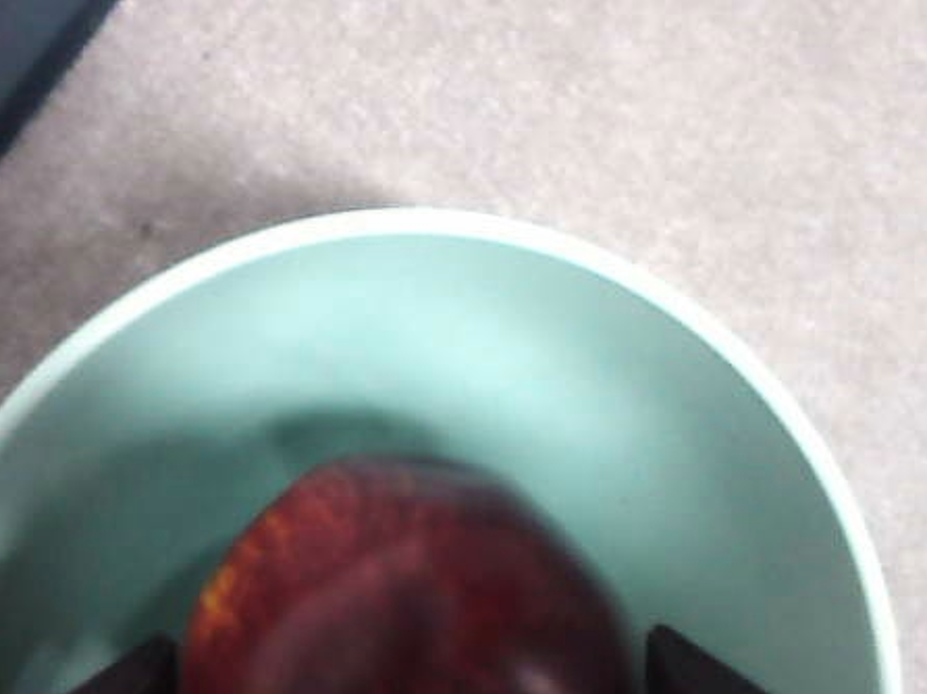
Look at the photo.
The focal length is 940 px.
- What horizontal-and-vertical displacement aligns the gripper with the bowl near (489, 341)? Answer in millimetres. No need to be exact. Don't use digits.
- Ten millimetres to the right, then thirty-three millimetres up.
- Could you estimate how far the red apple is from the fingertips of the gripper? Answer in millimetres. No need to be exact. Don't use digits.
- Thirty millimetres.
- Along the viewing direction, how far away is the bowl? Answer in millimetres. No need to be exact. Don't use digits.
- One hundred forty-four millimetres.
